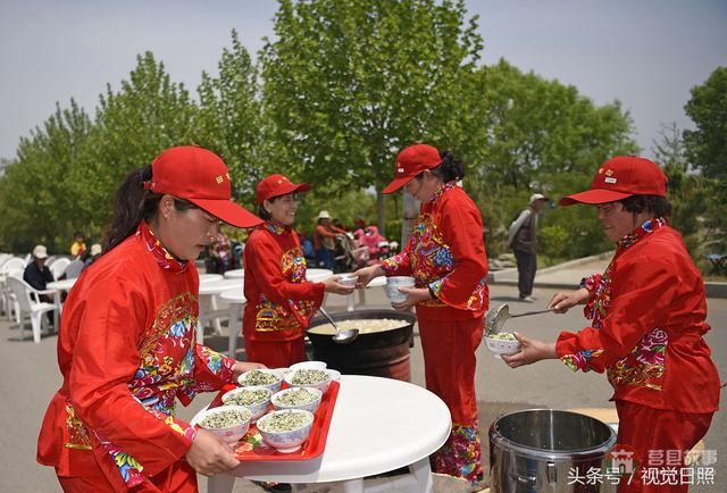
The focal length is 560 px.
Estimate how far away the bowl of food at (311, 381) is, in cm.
245.4
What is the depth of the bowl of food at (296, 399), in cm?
215.4
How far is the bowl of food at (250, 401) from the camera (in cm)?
218.4
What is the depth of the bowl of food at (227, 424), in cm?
190.3
